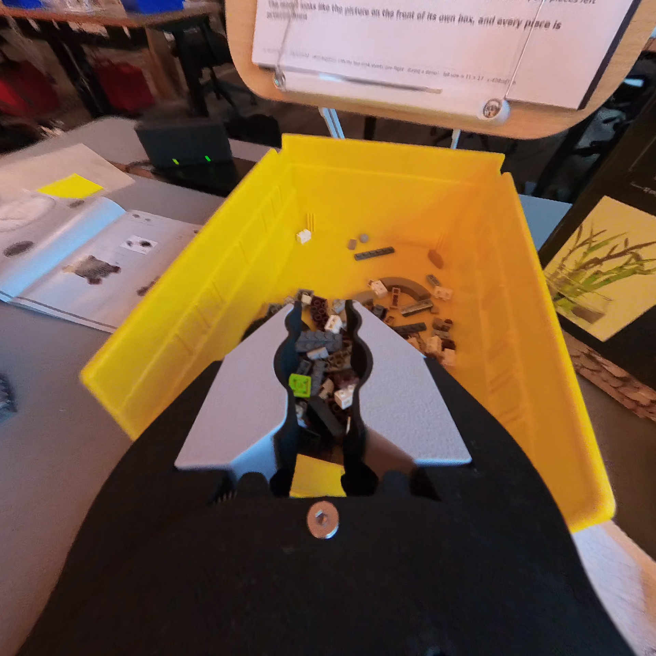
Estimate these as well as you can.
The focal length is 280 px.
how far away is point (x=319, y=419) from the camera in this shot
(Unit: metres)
0.195 m.
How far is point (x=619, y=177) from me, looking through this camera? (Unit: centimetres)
16.8 cm.
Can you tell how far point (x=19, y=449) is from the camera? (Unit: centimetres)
20.1 cm.
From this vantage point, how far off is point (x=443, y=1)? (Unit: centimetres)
20.6 cm.
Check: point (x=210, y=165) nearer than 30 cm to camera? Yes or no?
No.
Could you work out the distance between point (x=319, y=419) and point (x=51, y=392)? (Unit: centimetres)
22.5 cm.
